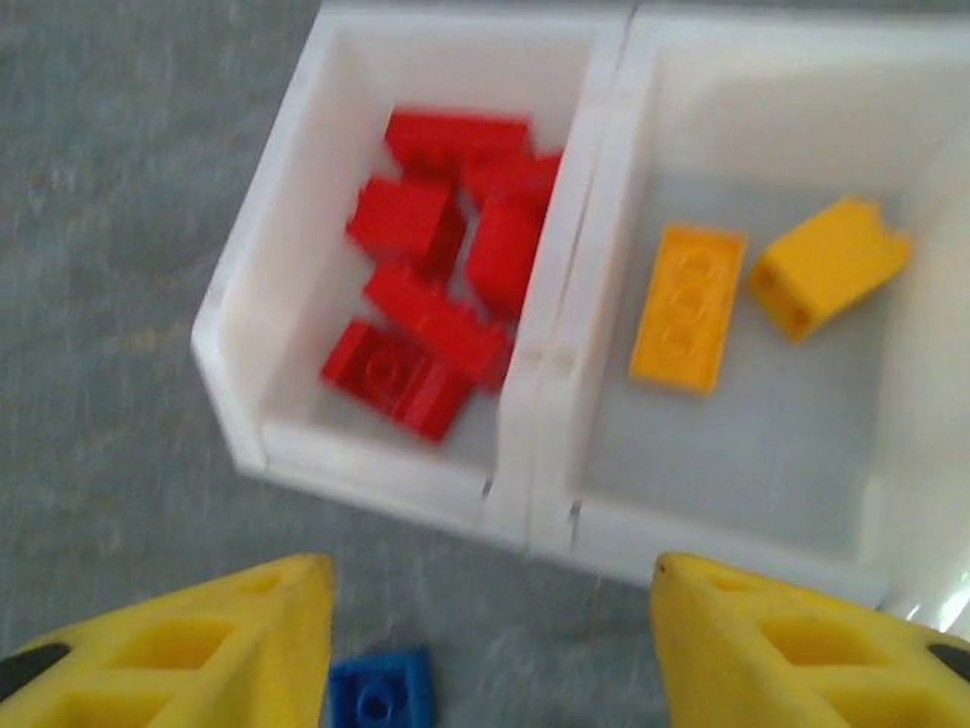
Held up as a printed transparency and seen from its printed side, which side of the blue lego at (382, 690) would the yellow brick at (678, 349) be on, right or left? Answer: Right
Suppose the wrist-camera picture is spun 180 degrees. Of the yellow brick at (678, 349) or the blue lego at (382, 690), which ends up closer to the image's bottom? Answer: The yellow brick
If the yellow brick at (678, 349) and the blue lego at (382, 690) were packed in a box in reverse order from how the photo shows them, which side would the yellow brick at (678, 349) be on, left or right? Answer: Left
